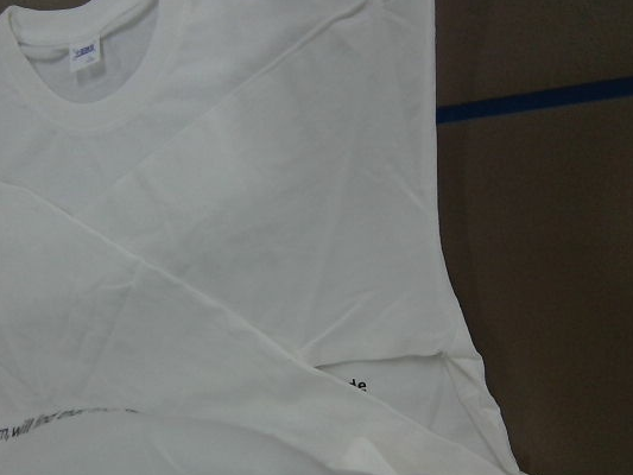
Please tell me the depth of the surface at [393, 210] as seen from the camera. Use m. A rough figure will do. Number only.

0.33

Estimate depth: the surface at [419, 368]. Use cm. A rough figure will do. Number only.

32

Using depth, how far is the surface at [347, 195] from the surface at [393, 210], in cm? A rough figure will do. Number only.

3

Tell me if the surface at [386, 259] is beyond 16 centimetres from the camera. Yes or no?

Yes.

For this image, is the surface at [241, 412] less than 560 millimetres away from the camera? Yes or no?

Yes.

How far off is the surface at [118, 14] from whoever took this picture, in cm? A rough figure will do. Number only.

38

